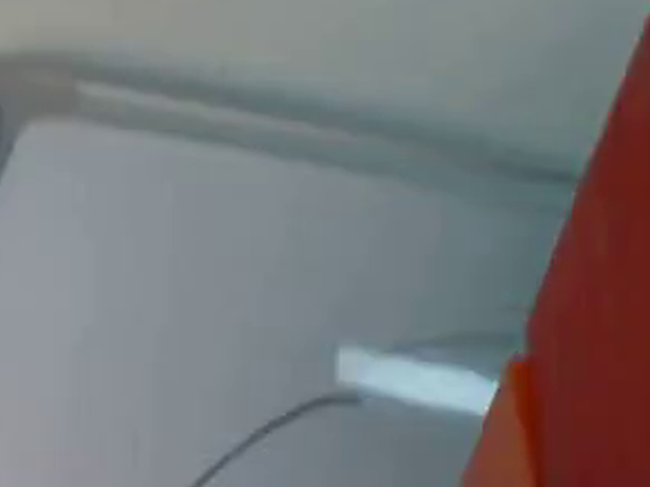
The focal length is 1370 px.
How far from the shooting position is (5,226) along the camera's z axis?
263mm

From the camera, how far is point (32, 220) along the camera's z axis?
26.5cm

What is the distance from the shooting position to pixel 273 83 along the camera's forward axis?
1.028ft

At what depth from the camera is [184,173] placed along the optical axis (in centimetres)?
28.2

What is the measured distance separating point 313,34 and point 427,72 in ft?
0.094

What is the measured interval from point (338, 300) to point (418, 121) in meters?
0.066

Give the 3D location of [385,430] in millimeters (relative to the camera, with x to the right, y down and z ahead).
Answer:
(11, 33, 240)

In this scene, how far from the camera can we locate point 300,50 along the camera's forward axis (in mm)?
324

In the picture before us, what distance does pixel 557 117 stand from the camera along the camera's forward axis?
320mm

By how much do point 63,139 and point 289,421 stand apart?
8.4 cm

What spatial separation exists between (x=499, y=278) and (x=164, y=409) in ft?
0.251

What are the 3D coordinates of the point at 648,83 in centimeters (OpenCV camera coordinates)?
(3.5, -1.7, 14.9)

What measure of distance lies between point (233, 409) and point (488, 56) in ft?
0.436

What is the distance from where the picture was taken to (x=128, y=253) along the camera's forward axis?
0.262 metres

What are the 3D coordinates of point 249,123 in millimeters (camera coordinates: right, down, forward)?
(-16, -26, 298)

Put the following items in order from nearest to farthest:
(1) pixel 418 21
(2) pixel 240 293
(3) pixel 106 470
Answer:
(3) pixel 106 470 < (2) pixel 240 293 < (1) pixel 418 21

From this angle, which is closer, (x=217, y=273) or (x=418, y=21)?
(x=217, y=273)

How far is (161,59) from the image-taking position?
313 millimetres

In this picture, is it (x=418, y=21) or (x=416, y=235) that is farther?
(x=418, y=21)

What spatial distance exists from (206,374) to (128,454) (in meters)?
0.023

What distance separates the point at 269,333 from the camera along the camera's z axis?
0.829 ft

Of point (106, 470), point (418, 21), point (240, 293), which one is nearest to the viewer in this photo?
point (106, 470)

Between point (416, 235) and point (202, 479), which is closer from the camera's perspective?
point (202, 479)
